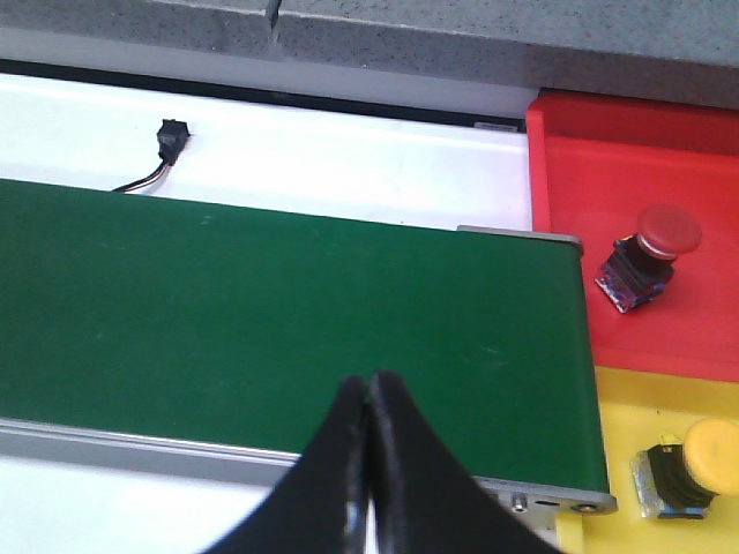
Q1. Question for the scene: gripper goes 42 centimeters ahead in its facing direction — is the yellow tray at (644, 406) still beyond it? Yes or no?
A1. no

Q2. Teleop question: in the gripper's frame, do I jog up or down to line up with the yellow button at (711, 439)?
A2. Shift down.

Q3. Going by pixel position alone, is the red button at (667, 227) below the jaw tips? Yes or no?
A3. No.

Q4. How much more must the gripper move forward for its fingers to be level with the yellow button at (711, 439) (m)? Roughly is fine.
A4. 0.13 meters.

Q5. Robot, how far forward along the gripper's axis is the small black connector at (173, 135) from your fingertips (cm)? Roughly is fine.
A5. 37 centimeters in the pointing direction.

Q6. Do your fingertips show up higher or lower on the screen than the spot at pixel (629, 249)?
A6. The fingertips are lower in the picture.

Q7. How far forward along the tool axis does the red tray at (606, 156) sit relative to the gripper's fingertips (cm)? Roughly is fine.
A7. Roughly 38 centimeters ahead of the tips.

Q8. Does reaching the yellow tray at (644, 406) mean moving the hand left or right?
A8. Right for the yellow tray at (644, 406).

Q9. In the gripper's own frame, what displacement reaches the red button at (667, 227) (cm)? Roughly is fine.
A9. The hand-frame displacement from the fingertips to the red button at (667, 227) is 18 centimeters to the right, 3 centimeters down and 23 centimeters forward.

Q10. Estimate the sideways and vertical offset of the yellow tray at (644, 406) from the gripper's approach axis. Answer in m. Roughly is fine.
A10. Go 0.17 meters to the right and 0.14 meters down.

